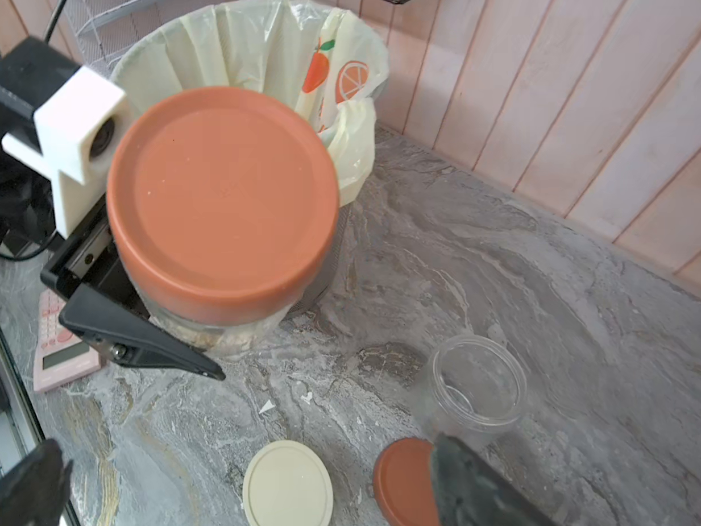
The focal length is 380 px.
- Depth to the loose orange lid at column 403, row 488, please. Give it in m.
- 0.408m
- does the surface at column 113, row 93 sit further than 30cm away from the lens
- No
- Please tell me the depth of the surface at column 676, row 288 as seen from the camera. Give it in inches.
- 23.4in
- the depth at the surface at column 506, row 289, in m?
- 0.568m
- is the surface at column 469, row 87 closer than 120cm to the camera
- Yes
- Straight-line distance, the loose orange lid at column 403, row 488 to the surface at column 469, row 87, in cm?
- 54.3cm
